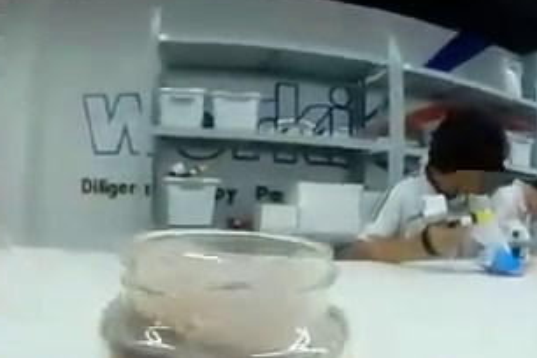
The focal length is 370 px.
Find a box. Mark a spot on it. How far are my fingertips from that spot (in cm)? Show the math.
Where the fingertips would meet: at (265, 357), depth ~ 12.8 cm
Box: at (179, 102), depth ~ 207.9 cm
Ahead = object depth - fingertip depth = 207.9 - 12.8 = 195.1 cm
Right of the fingertips ~ -32.5 cm
Down from the fingertips ~ -64.9 cm
Total distance = sqrt(ahead**2 + right**2 + down**2) = sqrt(195.1**2 + (-32.5)**2 + (-64.9)**2) = 208.2 cm
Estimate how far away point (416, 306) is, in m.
0.578
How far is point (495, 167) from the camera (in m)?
0.959
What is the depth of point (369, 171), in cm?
271.0
